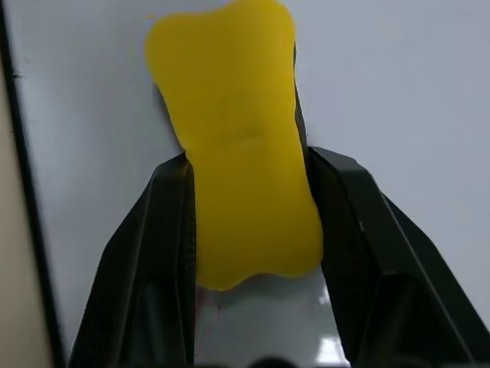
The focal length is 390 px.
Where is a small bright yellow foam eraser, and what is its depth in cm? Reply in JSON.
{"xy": [234, 147], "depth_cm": 8.8}
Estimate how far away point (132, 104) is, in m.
0.115
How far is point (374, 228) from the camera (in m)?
0.066
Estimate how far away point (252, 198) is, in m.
0.085
